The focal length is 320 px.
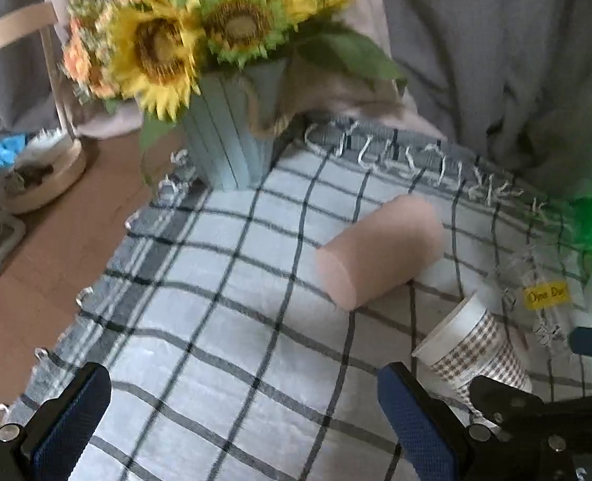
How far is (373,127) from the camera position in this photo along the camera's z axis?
429mm

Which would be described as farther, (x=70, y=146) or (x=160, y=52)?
(x=70, y=146)

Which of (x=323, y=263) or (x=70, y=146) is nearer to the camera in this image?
(x=323, y=263)

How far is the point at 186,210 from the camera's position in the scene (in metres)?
0.362

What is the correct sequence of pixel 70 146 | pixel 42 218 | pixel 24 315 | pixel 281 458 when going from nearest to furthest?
pixel 281 458 → pixel 24 315 → pixel 42 218 → pixel 70 146

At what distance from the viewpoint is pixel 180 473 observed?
17.5cm

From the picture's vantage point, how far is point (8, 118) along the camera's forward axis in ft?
1.593

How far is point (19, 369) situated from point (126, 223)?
21.1 cm

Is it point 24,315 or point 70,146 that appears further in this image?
point 70,146

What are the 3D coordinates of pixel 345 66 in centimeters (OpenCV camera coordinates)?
(5.8, -18.3, 30.4)

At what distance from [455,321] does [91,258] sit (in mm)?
366

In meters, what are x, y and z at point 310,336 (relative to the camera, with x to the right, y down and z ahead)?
(0.013, 0.079, 0.260)

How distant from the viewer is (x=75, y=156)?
1.353 ft

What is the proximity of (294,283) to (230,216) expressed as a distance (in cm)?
11.5

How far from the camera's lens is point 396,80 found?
0.338 metres

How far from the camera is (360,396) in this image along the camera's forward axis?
0.739ft

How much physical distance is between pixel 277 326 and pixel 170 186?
0.241 m

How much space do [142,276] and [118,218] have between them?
0.118 m

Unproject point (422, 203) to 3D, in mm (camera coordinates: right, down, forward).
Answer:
(116, -36, 277)

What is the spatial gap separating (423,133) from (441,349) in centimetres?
32.5

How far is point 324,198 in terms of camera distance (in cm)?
38.8

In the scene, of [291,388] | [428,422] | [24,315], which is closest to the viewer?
[428,422]

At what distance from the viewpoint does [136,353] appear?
236 millimetres
